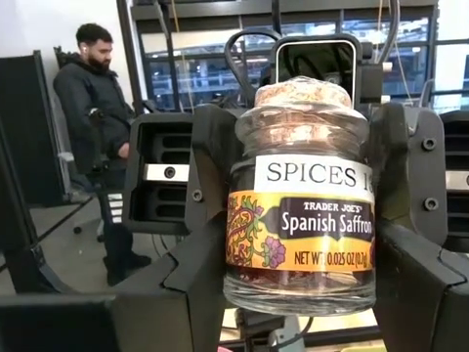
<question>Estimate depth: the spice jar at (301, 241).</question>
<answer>Maybe 7 cm.</answer>
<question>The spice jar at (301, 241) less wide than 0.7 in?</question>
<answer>No.</answer>
